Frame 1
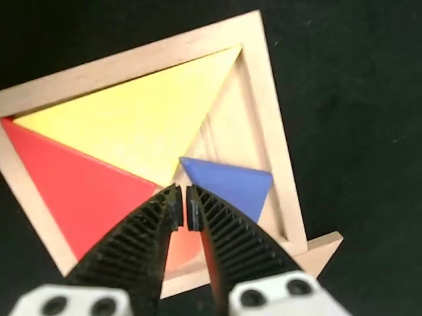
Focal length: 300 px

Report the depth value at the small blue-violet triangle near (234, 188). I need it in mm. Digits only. 144
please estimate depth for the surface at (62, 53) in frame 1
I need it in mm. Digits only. 126
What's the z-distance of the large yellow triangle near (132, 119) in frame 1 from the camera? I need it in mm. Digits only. 131
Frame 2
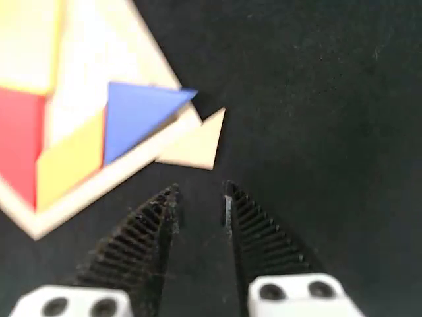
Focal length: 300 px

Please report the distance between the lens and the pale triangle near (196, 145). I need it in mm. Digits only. 180
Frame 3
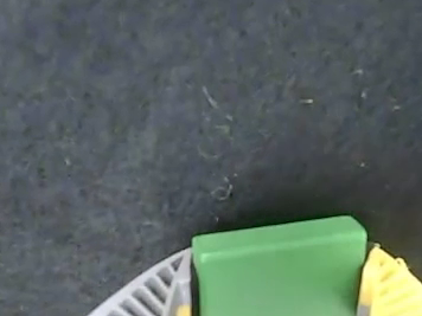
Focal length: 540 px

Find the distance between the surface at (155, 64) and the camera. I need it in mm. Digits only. 103
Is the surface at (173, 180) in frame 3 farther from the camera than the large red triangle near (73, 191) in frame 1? no
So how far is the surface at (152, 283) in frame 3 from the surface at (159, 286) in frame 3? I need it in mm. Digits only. 2
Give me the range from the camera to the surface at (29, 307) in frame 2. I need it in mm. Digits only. 71
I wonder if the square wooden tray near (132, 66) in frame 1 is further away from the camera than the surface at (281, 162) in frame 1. no
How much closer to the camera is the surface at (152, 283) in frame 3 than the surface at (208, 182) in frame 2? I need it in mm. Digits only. 87
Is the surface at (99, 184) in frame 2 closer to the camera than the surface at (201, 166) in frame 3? no
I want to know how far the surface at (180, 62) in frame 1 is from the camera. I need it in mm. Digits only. 127
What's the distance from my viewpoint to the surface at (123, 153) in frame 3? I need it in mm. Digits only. 110
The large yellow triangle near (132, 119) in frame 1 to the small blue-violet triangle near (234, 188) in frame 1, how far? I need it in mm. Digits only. 57
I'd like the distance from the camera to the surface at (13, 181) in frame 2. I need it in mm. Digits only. 170
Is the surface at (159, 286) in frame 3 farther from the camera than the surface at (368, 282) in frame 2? no
